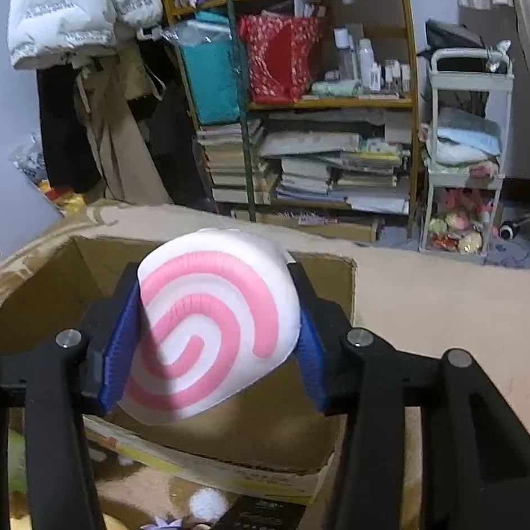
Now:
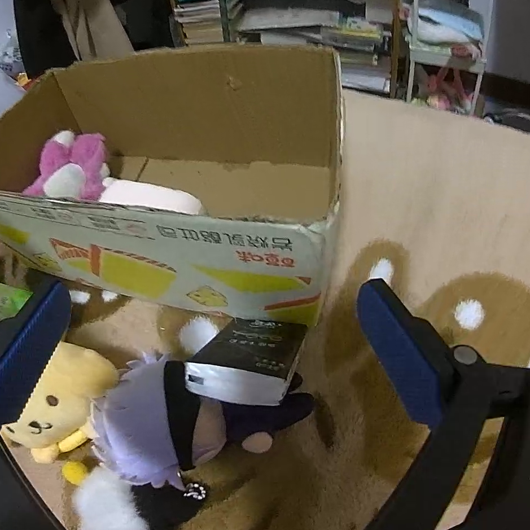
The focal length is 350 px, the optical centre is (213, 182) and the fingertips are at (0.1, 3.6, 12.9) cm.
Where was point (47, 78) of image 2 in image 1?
[68, 243]
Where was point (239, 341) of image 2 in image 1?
[243, 524]
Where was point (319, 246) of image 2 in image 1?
[312, 480]
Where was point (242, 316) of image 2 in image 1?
[246, 495]
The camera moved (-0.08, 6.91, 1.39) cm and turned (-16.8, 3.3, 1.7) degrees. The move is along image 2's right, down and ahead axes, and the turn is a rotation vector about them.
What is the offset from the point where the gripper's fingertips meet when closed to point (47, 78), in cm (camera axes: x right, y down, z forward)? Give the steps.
In image 1: (68, 243)
Lens distortion: too large to triangulate
Estimated depth ~ 27.7 cm
Right of the camera ~ -14.9 cm
Down from the camera ~ -9.3 cm
Offset = (right, down, depth) - fingertips = (-14.9, -9.3, 27.7) - (0.1, 3.6, 12.9) = (-15.0, -12.9, 14.8) cm
Between the fingers? no
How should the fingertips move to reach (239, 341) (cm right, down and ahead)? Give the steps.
In image 1: (243, 524)
Lens distortion: too large to triangulate
Estimated depth ~ 16.5 cm
Right of the camera ~ 1.3 cm
Down from the camera ~ 8.1 cm
Offset = (right, down, depth) - fingertips = (1.3, 8.1, 16.5) - (0.1, 3.6, 12.9) = (1.2, 4.5, 3.6) cm
Between the fingers? no
